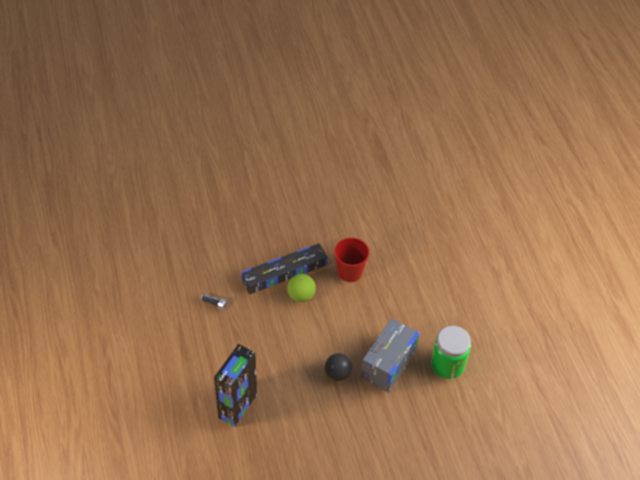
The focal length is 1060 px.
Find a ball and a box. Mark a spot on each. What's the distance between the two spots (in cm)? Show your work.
Ball: at (338, 366), depth ≈ 215.1 cm
Box: at (284, 268), depth ≈ 231.7 cm
Offset in the image plane ≈ 22.5 cm
Depth offset = 231.7 - 215.1 = 16.6 cm
Straight-line distance = √(offset in the image plane² + depth offset²) = √(22.5² + 16.6²) = 28.0 cm
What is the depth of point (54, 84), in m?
2.675
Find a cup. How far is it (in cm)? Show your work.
Position in the image: (351, 258)
Opposite edges: (342, 279), (356, 238)
Span in pixels = √((356 - 342)² + (279 - 238)²) = 43 px
Physical span ≈ 9.4 cm
Depth = focal length × physical span / span in pixels = 1060 × 9.4 / 43 = 231.7 cm
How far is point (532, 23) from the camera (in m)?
2.860
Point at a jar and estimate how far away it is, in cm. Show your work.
Position in the image: (450, 352)
Opposite edges: (444, 377), (457, 327)
Span in pixels = √((457 - 444)² + (377 - 327)²) = 52 px
Physical span ≈ 11.0 cm
Depth = focal length × physical span / span in pixels = 1060 × 11.0 / 52 = 224.2 cm
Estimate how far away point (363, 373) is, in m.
2.178
